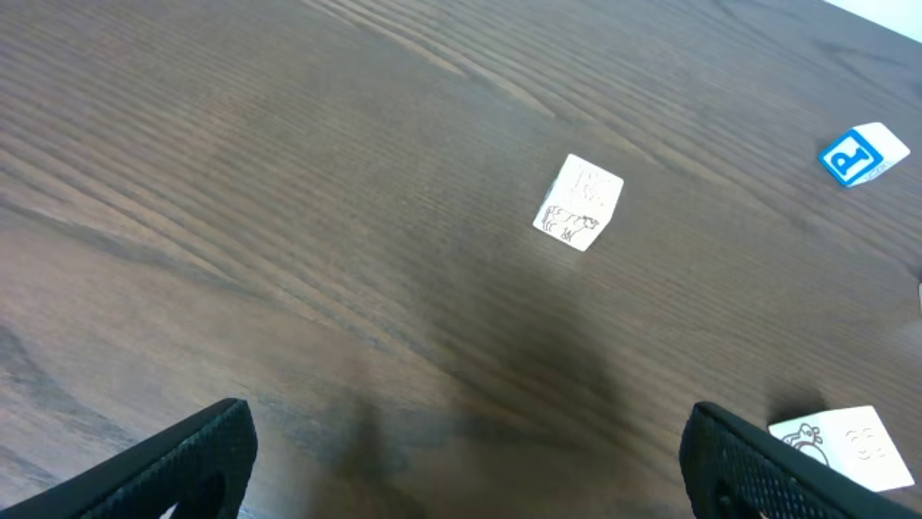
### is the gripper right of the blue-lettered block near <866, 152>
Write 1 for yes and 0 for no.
0

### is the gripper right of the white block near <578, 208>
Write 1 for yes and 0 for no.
0

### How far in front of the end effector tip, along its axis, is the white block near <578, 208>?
about 13.5 cm

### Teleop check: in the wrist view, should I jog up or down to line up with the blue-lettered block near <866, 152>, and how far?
0.3 cm up

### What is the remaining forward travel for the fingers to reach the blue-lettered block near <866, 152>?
about 23.1 cm

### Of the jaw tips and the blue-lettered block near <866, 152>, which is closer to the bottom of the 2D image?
the jaw tips

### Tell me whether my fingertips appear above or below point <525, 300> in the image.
below

